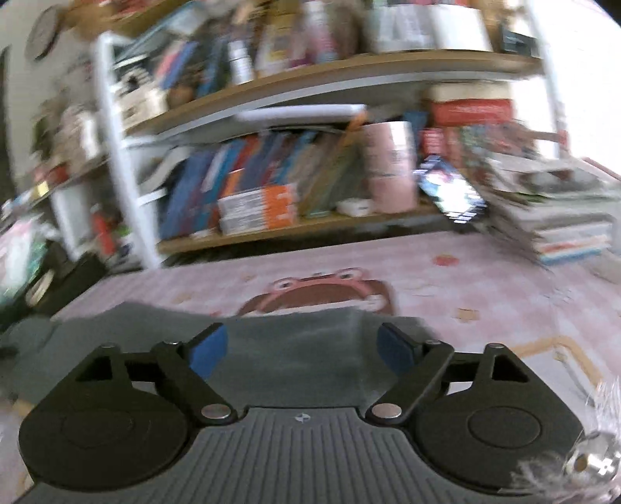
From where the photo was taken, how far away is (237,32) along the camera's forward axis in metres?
0.47

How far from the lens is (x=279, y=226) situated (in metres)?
0.56

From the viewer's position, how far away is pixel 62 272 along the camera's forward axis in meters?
0.56

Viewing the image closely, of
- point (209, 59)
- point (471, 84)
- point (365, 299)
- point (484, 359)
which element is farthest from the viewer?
point (209, 59)

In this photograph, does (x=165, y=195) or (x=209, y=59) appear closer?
(x=209, y=59)

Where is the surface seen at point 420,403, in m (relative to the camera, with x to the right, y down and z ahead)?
(0.028, 0.035, 0.059)

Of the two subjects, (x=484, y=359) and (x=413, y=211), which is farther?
(x=413, y=211)

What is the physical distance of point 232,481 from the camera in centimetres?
3.6

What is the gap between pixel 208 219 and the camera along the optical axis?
633 millimetres

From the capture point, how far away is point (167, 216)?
65.3cm

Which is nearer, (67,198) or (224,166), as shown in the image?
(224,166)

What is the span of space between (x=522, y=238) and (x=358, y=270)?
0.828 feet

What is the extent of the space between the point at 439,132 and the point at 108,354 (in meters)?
0.62

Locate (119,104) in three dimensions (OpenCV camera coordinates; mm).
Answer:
(-408, -346, 491)

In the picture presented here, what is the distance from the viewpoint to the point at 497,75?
16.89 inches

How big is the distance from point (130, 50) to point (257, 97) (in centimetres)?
33.2

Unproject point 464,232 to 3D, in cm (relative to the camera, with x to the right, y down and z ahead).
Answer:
(28.3, -4.4, 44.6)

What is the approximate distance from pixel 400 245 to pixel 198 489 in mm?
463

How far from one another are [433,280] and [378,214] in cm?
20.8

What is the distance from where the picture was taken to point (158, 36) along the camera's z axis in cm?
43.4

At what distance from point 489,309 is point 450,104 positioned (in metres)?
0.44

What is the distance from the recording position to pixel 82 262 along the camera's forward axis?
61.7 cm

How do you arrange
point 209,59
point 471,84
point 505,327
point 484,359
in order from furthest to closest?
point 209,59 > point 471,84 > point 505,327 > point 484,359
